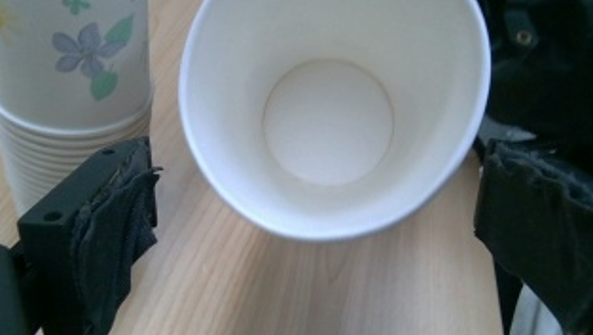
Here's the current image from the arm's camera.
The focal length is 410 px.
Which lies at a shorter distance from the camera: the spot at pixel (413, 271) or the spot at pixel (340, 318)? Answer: spot at pixel (340, 318)
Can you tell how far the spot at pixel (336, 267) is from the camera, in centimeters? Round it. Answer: 28
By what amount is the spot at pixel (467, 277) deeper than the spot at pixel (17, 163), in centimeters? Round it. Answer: 13
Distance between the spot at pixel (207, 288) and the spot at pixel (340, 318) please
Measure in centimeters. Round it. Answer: 8
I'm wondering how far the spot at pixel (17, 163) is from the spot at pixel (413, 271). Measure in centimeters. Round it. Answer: 25
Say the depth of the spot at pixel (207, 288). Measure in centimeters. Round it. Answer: 24
